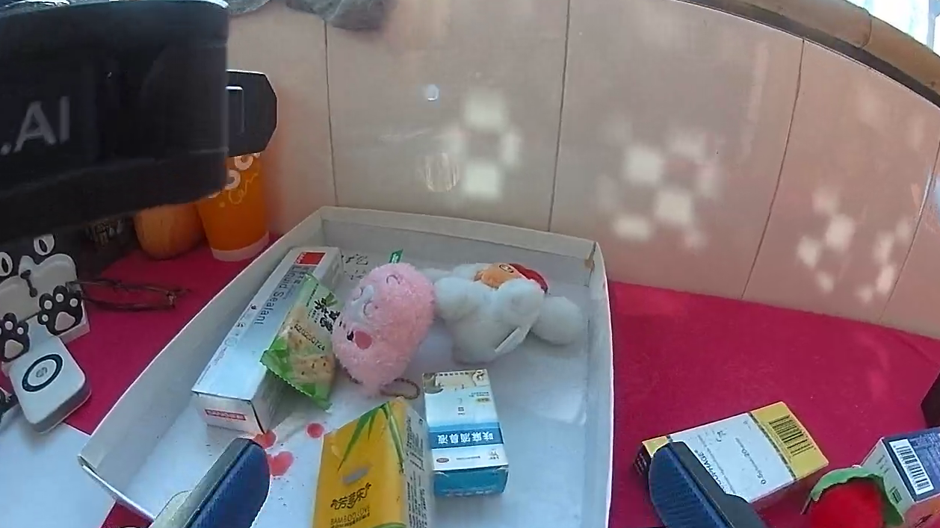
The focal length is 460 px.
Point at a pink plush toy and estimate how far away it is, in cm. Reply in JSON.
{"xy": [386, 323], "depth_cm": 25.0}
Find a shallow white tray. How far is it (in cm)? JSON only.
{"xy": [603, 372], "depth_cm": 25.4}
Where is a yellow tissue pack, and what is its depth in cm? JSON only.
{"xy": [364, 495], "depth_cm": 17.4}
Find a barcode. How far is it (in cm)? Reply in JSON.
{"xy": [792, 436], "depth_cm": 21.7}
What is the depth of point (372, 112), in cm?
35.9
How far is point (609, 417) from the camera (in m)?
0.213
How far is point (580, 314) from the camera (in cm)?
30.8
